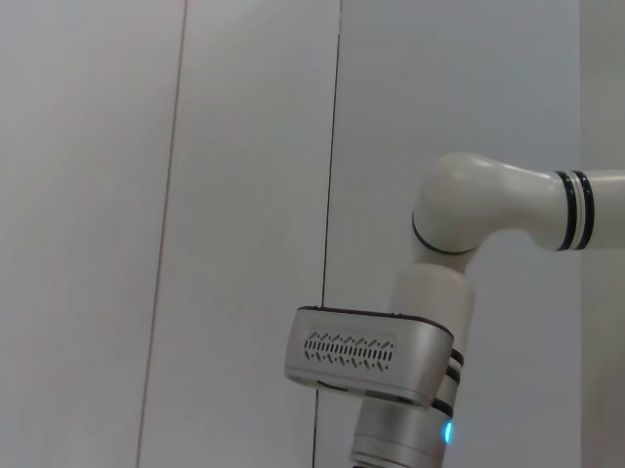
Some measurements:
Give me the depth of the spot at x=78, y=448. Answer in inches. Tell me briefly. The spot at x=78, y=448 has a depth from the camera of 21.2 in.
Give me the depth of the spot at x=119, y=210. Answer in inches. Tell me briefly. The spot at x=119, y=210 has a depth from the camera of 23.1 in.
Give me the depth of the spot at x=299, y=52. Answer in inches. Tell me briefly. The spot at x=299, y=52 has a depth from the camera of 35.6 in.
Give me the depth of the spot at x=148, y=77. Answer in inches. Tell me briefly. The spot at x=148, y=77 has a depth from the camera of 24.6 in.
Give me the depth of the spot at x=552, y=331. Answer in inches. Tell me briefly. The spot at x=552, y=331 has a depth from the camera of 33.0 in.
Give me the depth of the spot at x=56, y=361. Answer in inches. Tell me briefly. The spot at x=56, y=361 has a depth from the camera of 20.5 in.
